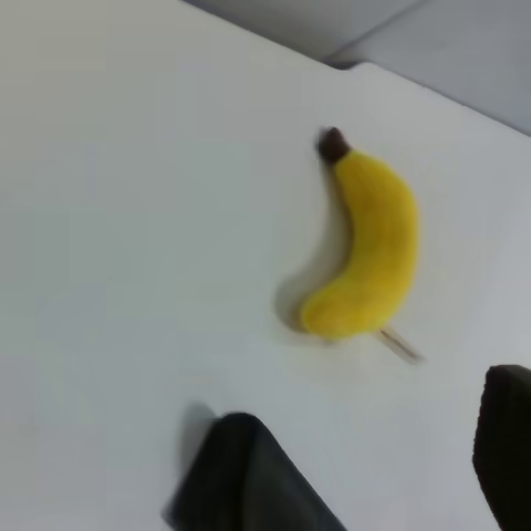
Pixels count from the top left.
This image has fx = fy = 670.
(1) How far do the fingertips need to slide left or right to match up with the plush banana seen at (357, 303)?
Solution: 0.127 m to the right
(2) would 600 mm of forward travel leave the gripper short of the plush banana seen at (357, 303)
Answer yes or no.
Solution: No
